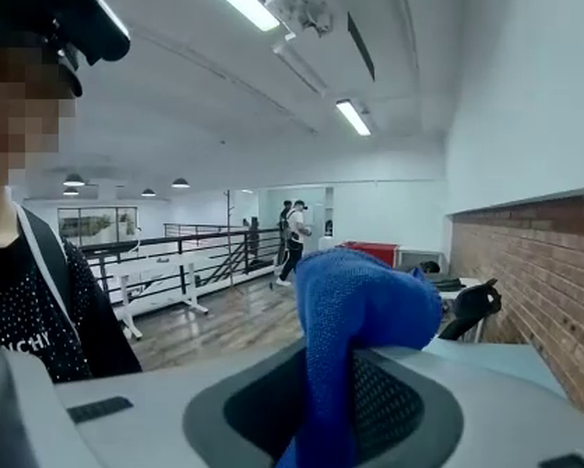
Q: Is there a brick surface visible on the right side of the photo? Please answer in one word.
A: Yes
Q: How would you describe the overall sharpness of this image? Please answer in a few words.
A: Somewhat soft and grainy.
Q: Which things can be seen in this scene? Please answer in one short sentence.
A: The scene contains people, a blue textured item, dark railings, ceiling lights, a wooden-looking floor and a partly brick wall.
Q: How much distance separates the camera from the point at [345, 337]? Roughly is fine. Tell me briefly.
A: Approximately 0.1 meters.
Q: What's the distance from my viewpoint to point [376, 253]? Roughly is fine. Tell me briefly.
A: Maybe 3.8 meters.
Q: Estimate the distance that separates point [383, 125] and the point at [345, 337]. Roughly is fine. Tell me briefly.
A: approx 4.5 meters
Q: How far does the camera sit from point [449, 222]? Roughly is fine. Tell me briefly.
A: 3.3 meters from the camera.
